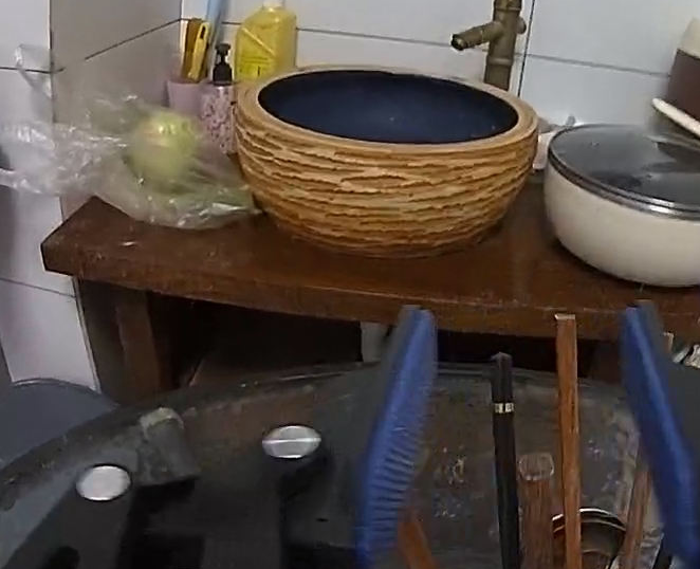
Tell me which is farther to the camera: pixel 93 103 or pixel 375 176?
pixel 93 103

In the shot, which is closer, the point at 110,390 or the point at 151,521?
the point at 151,521

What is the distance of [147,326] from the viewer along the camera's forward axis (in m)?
0.79

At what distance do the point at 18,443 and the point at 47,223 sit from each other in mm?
300

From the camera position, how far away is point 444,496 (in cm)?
45.9

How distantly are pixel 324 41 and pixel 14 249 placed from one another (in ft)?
1.95

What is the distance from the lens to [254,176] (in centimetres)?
75.4

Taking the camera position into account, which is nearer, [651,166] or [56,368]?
[651,166]

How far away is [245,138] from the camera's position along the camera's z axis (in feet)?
2.42

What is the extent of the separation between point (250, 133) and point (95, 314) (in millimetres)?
366

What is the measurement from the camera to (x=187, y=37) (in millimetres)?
987

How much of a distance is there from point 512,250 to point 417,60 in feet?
1.35

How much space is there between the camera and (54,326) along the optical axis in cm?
88.1

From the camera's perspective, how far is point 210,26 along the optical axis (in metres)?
0.98

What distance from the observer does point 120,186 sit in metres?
0.73

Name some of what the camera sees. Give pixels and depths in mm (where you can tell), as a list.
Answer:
- basin (386,158): 650 mm
- round glass table (2,507)
- white pot (654,213): 624 mm
- metal spoon (600,542): 244 mm

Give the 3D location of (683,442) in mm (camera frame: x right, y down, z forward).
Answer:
(45, 24, 81)

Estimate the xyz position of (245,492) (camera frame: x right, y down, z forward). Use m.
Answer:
(-0.015, 0.029, 0.086)
